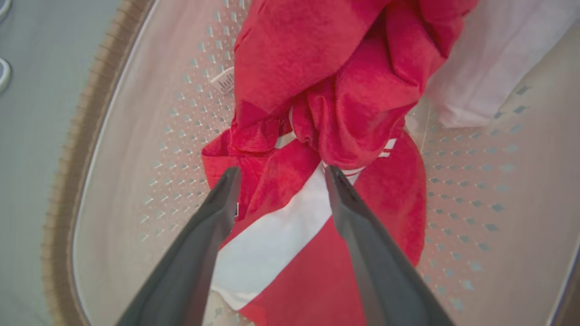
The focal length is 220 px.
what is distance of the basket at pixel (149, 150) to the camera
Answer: 15.9 centimeters
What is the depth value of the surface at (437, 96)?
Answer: 16.5 centimeters
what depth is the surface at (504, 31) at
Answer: 12.1 centimeters
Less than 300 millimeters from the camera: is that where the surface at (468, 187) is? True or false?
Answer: true
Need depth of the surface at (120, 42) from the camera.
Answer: 11.6 centimeters
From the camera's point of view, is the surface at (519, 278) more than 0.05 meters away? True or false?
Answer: true
